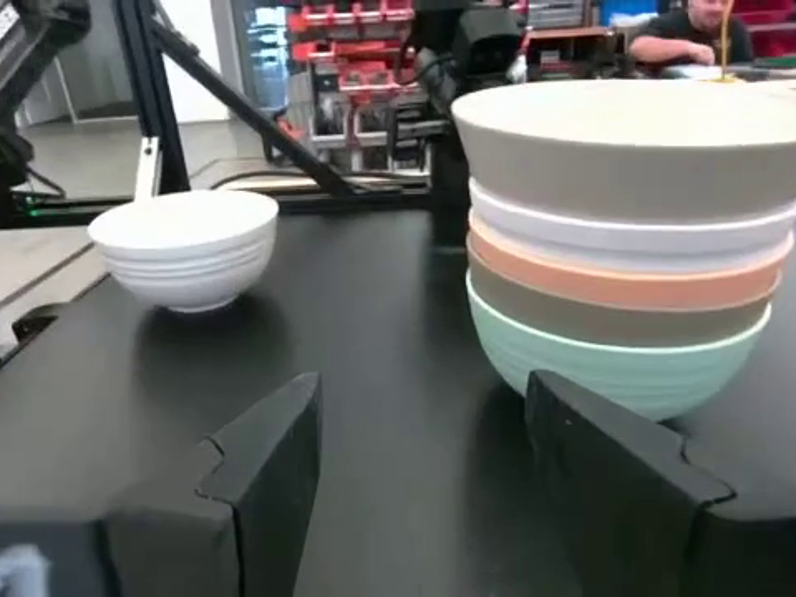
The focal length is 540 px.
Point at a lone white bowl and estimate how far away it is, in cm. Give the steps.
Location: (186, 246)
Opposite edges: (101, 252), (272, 252)
Span in the image = 272 - 101 = 171 px
Actual span ≈ 12.5 cm
Distance = focal length * actual span / span in the image = 540 * 12.5 / 171 = 39.5 cm
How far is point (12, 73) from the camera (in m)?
0.647
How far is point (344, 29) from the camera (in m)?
2.003
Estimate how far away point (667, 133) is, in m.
0.292
